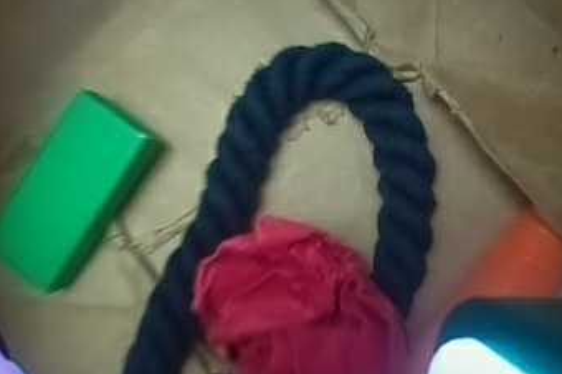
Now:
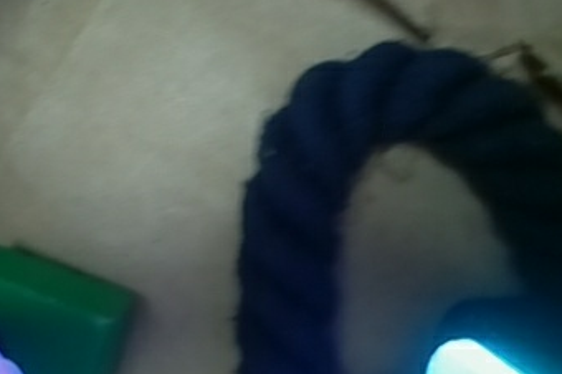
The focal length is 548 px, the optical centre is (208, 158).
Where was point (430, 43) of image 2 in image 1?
[363, 50]
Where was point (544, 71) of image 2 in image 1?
[430, 85]
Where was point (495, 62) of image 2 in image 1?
[398, 71]
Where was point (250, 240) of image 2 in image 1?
[229, 124]
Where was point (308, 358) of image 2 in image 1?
[238, 187]
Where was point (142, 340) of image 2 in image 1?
[161, 170]
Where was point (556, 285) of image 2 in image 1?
[391, 200]
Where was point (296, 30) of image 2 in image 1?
[296, 27]
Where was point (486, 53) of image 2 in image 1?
[394, 65]
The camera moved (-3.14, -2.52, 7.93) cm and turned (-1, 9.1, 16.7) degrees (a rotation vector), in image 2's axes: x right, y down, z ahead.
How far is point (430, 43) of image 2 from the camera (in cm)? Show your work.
Same point in image 1: (363, 50)
Lens distortion: small
Without the rotation = (363, 50) rotated by (1, -9.1, -16.7) degrees = (236, 16)
Disparity in x = 236 - 430 = -194 px
Pixels from centre = 236 - 208 = 28 px
Depth = (focal length · move right - pixels from centre · move ahead) / disparity = (548 · (-3.14) - 28 · 7.93) / (-194) = (-1720.72 - 222.04) / (-194) = -1942.76 / (-194) = 10.0 cm
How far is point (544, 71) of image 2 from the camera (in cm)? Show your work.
Same point in image 1: (430, 85)
Lens distortion: too large to triangulate
Depth ≈ 10.2 cm
